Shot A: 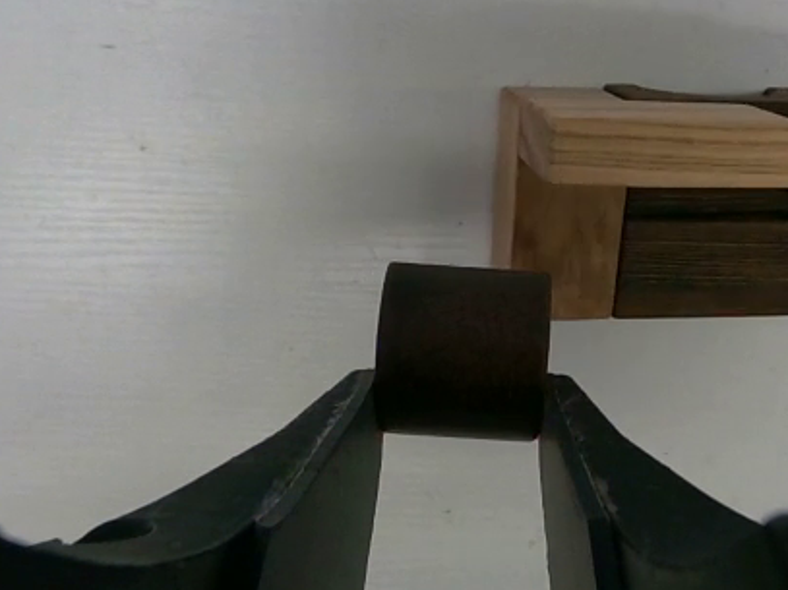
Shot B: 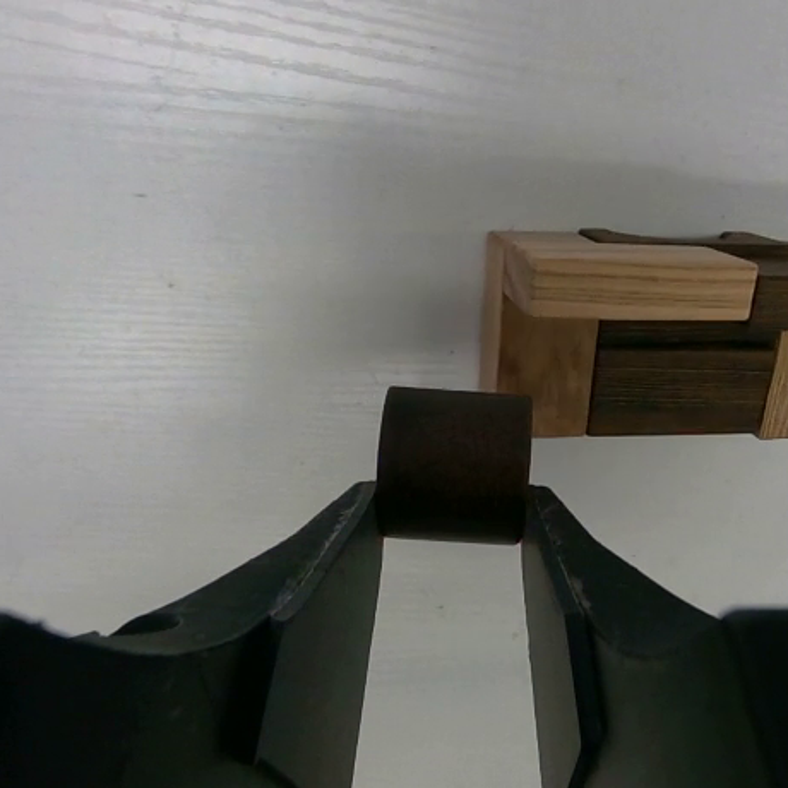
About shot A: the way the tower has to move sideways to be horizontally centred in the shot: left.
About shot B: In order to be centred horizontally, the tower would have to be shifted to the left.
